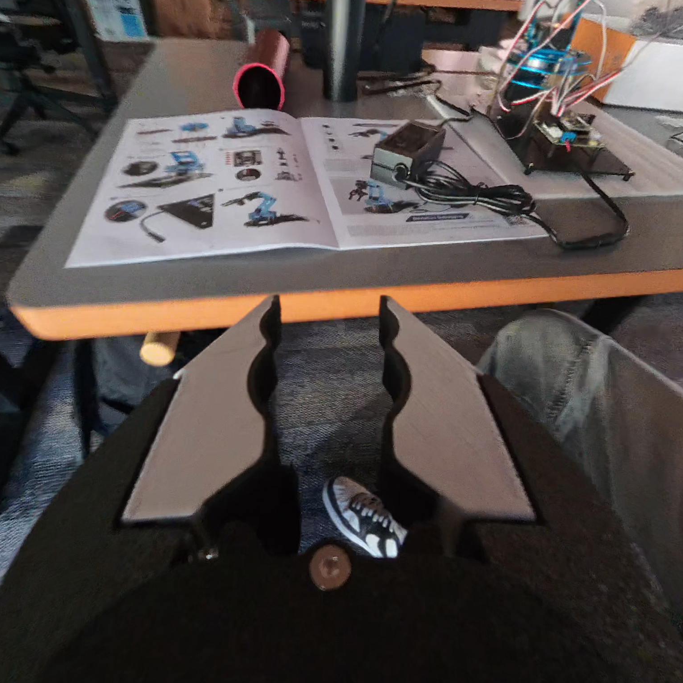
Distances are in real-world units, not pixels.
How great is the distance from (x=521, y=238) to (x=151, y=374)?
0.619 metres

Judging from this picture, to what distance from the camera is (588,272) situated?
1.023 ft

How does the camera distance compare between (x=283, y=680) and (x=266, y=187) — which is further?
(x=266, y=187)

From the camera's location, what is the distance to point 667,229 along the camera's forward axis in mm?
367

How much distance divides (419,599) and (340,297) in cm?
23.9

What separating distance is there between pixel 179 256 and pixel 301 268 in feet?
0.313

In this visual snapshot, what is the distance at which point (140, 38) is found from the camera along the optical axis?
3.250 metres

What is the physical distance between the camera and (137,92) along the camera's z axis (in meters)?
0.499

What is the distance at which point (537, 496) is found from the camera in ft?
0.218

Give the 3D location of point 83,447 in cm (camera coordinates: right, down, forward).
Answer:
(-55.4, 22.6, 76.7)

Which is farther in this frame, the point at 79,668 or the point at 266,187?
the point at 266,187

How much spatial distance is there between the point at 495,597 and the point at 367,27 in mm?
923

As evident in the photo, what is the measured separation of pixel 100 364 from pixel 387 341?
0.703m

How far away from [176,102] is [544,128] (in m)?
0.482

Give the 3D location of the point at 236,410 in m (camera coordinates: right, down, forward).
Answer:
(-0.024, 0.016, 0.083)

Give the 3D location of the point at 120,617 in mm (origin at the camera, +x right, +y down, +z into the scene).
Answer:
(-29, 35, 47)

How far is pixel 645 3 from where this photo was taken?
0.711 metres

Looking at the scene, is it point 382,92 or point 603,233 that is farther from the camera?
point 382,92

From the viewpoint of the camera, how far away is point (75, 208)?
31.1cm

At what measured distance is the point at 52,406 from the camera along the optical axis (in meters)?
0.937

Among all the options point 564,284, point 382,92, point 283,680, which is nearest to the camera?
point 283,680

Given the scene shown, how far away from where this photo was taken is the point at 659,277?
1.085 feet

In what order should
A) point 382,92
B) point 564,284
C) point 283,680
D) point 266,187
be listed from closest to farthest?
point 283,680 → point 564,284 → point 266,187 → point 382,92
